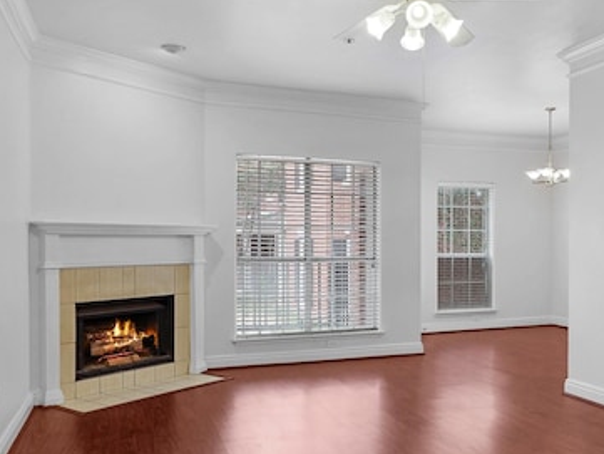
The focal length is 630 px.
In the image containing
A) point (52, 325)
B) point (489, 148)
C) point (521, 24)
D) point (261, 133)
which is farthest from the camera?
point (489, 148)

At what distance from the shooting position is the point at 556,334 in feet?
28.0

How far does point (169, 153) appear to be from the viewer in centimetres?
630

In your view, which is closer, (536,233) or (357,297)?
(357,297)

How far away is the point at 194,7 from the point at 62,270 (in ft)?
7.79

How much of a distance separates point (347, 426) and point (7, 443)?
6.90ft

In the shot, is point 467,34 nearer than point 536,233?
Yes

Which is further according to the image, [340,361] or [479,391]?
[340,361]

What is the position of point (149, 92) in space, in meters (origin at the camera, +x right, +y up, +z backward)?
(-1.36, 1.22, -6.14)

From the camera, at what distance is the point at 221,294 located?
658 centimetres

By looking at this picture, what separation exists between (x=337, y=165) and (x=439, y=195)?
8.78ft

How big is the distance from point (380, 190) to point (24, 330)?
12.4 ft

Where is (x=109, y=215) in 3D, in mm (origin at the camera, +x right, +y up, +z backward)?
(-1634, 93, -5806)

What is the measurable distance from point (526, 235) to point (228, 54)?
5.78 metres

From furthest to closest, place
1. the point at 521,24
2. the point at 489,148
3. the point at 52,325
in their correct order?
the point at 489,148 > the point at 52,325 > the point at 521,24

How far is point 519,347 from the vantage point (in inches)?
297

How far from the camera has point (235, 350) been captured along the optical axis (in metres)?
6.62

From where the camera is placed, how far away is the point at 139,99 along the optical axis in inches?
239

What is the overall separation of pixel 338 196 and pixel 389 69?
1.68 meters

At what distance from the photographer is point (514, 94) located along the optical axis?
670 centimetres

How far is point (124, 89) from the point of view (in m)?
5.95

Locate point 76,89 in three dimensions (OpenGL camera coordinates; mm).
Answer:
(-1814, 1114, -5586)

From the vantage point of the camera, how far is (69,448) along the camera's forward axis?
414 centimetres
